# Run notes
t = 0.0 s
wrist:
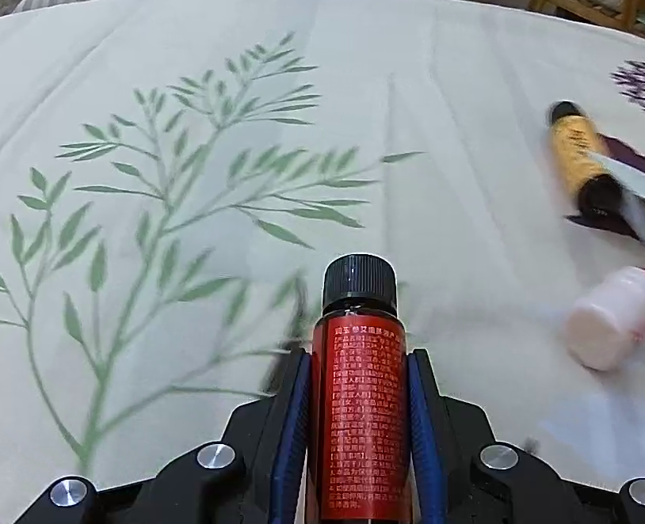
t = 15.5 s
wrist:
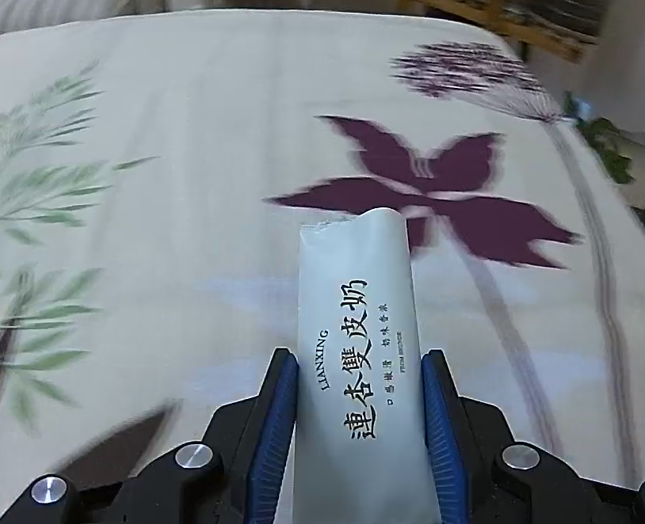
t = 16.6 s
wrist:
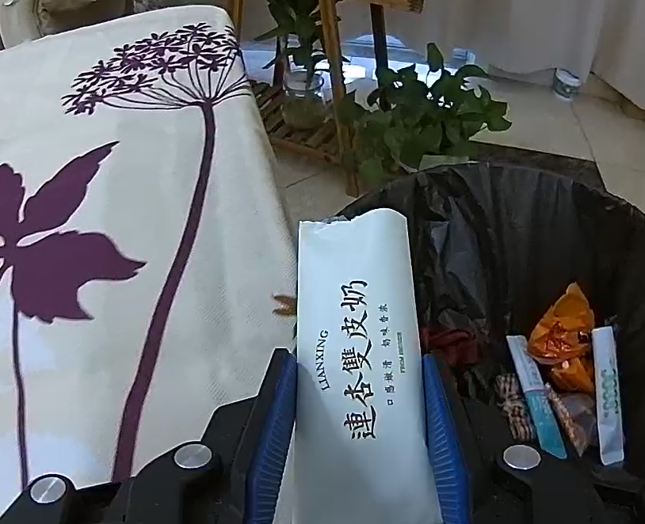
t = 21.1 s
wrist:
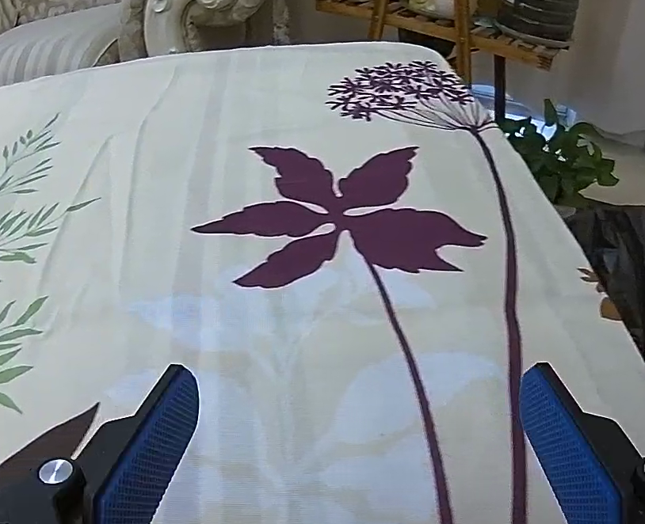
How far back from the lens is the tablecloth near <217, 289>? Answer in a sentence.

The depth is 20.9 cm.

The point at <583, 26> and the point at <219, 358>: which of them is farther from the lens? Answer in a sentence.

I'd go with the point at <583, 26>.

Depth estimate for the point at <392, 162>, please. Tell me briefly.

26.9 cm.

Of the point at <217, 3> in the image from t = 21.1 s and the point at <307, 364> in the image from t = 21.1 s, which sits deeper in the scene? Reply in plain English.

Probably the point at <217, 3> in the image from t = 21.1 s.

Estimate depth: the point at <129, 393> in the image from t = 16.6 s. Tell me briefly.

Somewhere near 13.5 cm.

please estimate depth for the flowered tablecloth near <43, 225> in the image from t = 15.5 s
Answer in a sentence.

The camera is 20.1 cm from the flowered tablecloth near <43, 225> in the image from t = 15.5 s.

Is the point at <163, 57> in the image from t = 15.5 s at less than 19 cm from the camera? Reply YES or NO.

NO

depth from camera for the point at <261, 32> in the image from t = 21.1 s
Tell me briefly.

101.2 cm or so.

